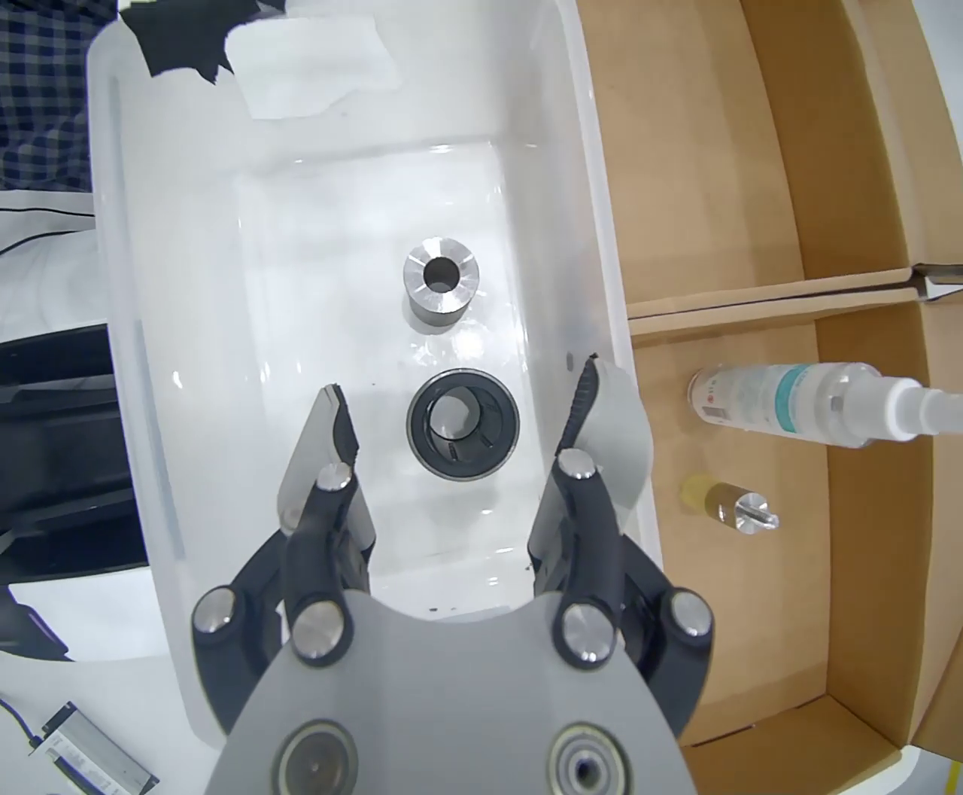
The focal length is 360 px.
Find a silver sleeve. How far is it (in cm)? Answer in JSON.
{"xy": [439, 280], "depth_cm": 18.9}
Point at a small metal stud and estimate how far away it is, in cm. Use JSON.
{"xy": [742, 514], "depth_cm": 20.1}
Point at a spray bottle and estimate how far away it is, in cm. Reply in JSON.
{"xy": [789, 407], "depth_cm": 16.8}
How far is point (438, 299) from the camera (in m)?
0.180
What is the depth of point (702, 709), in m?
0.249
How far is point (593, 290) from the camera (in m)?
0.151
